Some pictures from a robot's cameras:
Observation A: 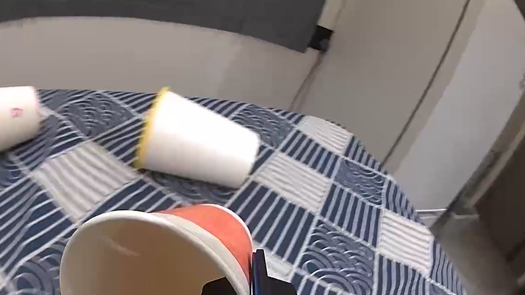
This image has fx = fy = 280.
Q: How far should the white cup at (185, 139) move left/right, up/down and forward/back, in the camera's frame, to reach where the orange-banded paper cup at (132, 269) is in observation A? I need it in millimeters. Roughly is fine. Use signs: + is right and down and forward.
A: [-4, +71, -99]
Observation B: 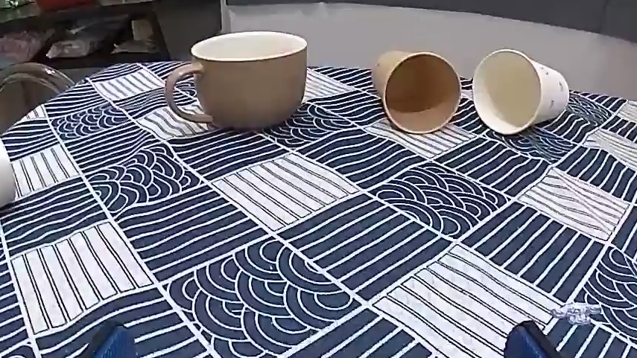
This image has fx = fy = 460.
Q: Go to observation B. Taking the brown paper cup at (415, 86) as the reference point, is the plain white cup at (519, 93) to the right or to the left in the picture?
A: right
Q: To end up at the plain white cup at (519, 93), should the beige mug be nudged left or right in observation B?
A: right
